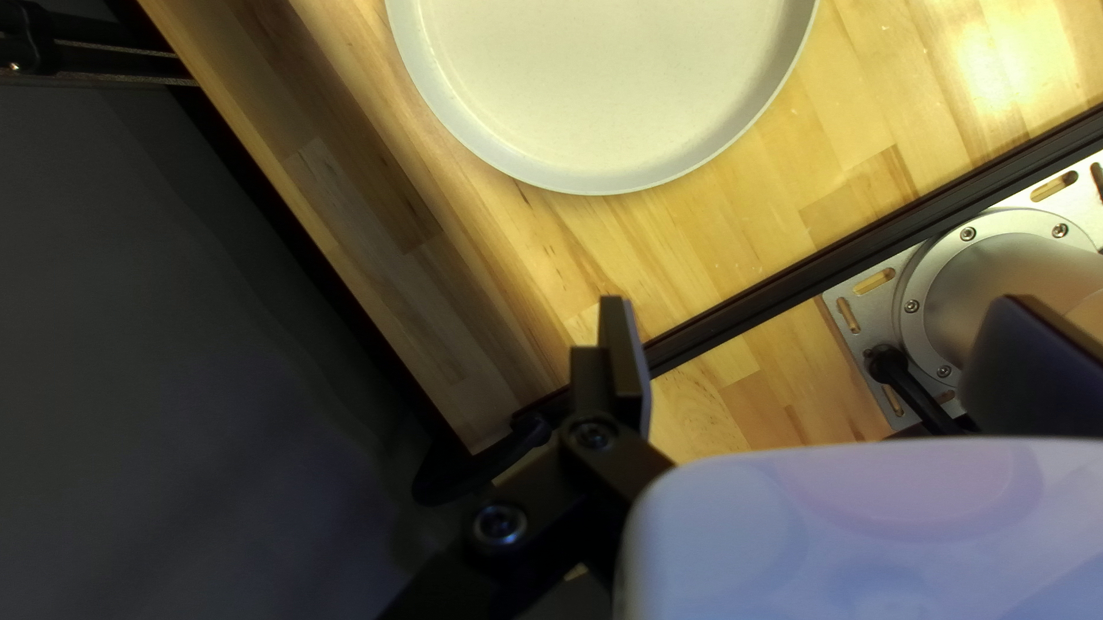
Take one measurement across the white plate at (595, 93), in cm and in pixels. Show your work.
Real size ~ 21.3 cm
Opposite edges: (423, 97), (772, 97)
Size in the image = 772 - 423 = 349 px
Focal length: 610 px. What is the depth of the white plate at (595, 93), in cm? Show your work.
Depth = focal length * real size / size in the image = 610 * 21.3 / 349 = 37.2 cm
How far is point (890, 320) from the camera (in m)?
0.42
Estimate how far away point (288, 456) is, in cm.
42.8
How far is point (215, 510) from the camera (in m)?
0.36
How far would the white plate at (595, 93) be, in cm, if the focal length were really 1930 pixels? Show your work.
Depth = focal length * real size / size in the image = 1930 * 21.3 / 349 = 117.8 cm
